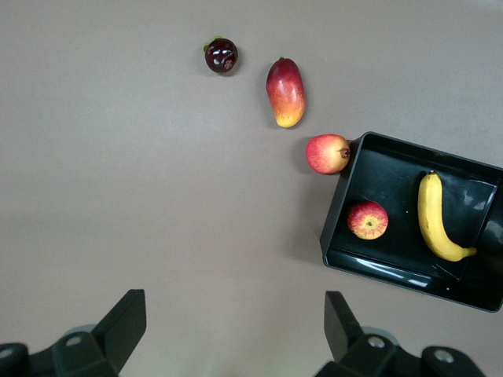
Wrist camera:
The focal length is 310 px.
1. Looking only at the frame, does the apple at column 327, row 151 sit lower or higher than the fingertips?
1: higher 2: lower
1
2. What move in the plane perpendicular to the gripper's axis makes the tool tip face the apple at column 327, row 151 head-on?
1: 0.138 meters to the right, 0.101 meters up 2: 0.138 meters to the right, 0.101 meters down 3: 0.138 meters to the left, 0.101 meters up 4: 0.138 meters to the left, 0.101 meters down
1
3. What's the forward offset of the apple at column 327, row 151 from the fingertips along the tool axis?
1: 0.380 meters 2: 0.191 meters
1
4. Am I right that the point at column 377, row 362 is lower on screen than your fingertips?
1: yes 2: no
1
